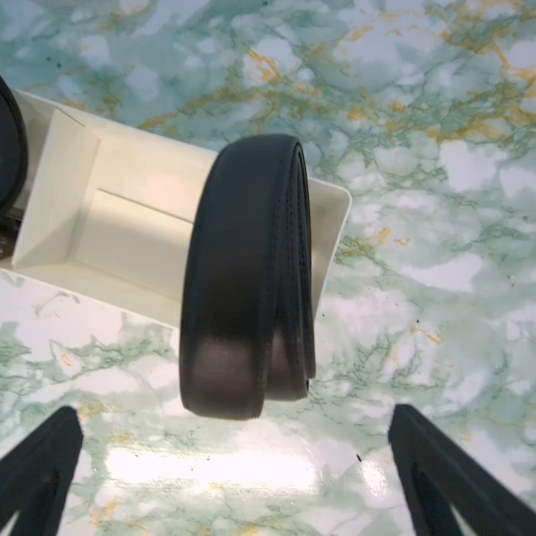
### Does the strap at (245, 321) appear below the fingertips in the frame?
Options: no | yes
no

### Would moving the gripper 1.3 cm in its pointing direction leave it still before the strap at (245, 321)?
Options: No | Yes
Yes

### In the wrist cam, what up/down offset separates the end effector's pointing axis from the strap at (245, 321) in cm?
0.9 cm up

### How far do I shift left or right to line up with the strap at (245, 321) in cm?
0.6 cm right

